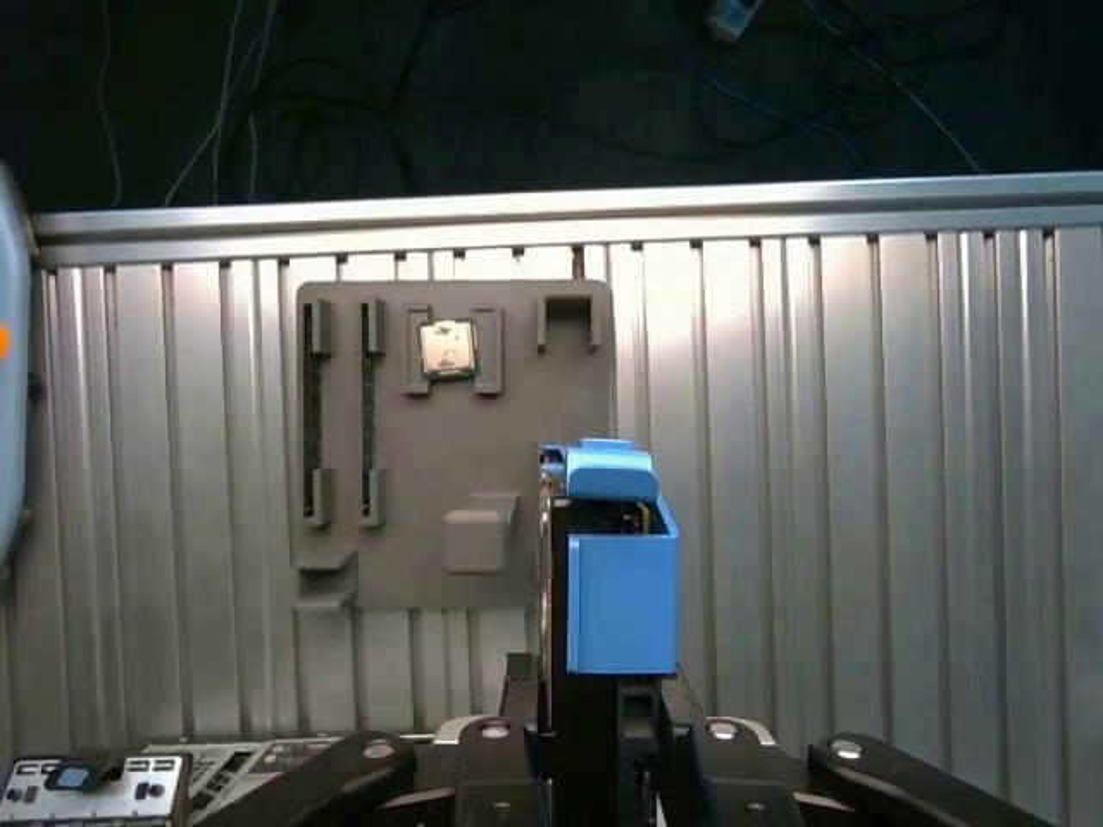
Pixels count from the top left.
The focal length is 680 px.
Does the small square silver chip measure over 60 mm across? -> nope
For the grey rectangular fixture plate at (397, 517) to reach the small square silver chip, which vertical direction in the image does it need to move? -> up
